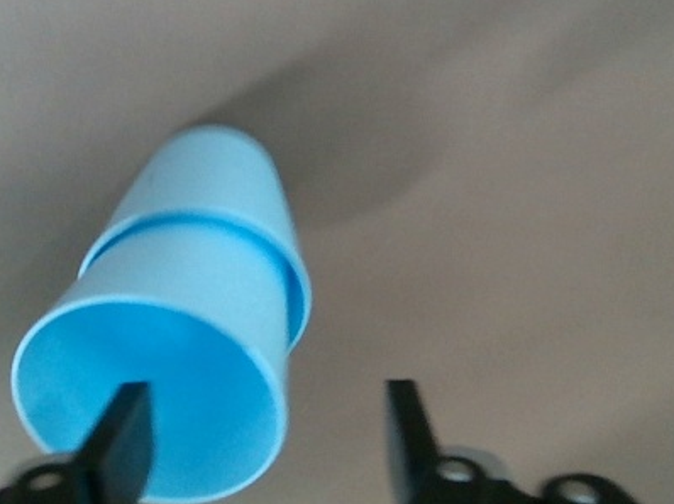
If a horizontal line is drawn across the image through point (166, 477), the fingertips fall above it.
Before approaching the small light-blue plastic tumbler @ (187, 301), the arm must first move 20 millimetres left and 28 millimetres up.
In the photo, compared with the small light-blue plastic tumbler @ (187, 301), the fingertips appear lower.
